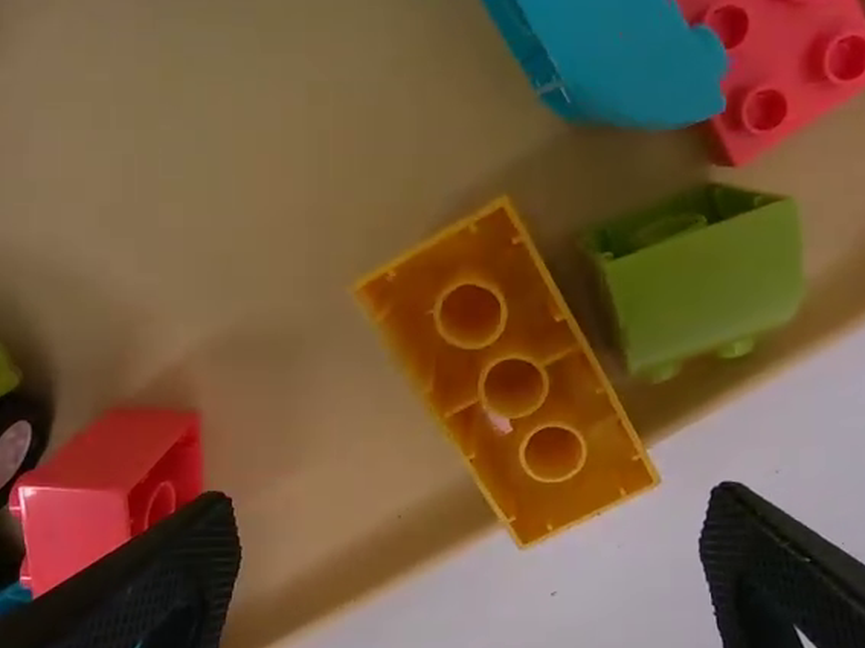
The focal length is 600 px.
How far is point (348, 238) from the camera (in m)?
0.13
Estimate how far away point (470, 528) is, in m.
0.14
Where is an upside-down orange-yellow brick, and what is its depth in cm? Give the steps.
Location: (508, 377)
Edge pixels: (429, 240), (584, 517)
Size in the image = √((584 − 429)² + (517 − 240)²) = 317 px
Physical size ≈ 6.4 cm
Depth = focal length × physical size / size in the image = 600 × 6.4 / 317 = 12.1 cm
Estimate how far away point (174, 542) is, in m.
0.07
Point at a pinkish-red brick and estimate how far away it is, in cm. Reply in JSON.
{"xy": [113, 485], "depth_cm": 10.9}
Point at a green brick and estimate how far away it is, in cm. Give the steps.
Location: (704, 278)
Edge pixels: (610, 305), (801, 245)
Size in the image = √((801 − 610)² + (305 − 245)²) = 200 px
Physical size ≈ 3.3 cm
Depth = focal length × physical size / size in the image = 600 × 3.3 / 200 = 9.9 cm
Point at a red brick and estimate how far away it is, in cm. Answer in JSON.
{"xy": [787, 26], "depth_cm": 10.6}
